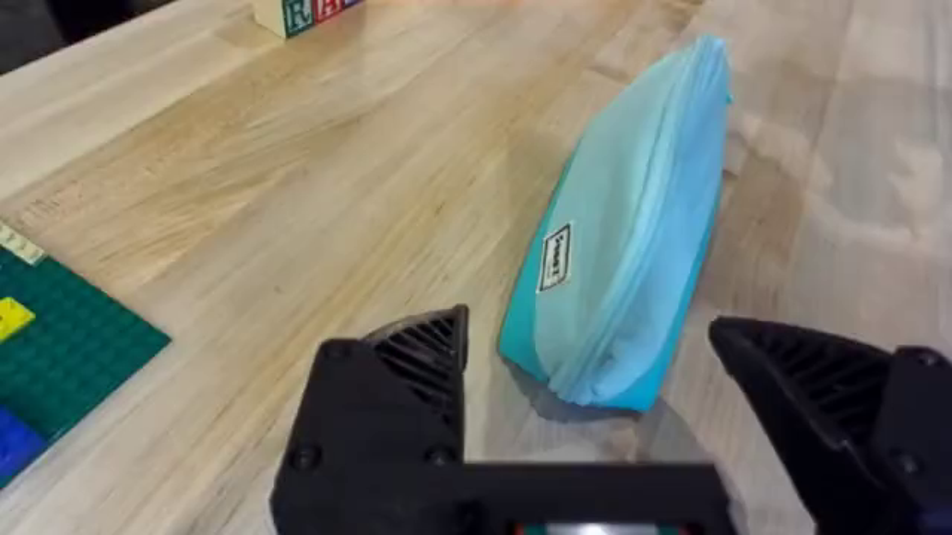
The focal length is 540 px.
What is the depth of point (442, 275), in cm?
28.3
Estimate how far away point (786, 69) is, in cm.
47.0
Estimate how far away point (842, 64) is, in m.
0.49
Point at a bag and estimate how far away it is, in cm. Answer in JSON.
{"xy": [632, 237], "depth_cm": 20.4}
